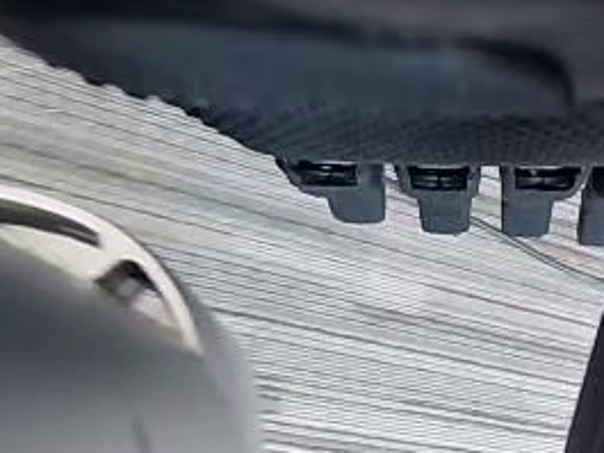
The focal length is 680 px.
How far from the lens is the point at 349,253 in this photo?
1.946ft

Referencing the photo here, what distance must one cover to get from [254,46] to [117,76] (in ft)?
0.05

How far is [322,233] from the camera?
0.59m

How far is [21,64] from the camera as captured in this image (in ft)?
1.91

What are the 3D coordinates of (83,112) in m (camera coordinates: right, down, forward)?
(-0.152, -0.079, 0.582)

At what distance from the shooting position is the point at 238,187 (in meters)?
0.59

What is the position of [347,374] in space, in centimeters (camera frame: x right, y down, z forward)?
(3.5, 12.5, 57.6)

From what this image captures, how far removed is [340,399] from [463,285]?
0.490 feet

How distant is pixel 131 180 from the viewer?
578 millimetres

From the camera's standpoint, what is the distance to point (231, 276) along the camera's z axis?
0.58m

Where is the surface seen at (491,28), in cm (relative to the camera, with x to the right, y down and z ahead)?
(1.3, -1.3, 4.6)

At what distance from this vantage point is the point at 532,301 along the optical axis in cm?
60.9

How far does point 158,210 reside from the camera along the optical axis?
578 millimetres

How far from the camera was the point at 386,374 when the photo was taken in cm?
58.0
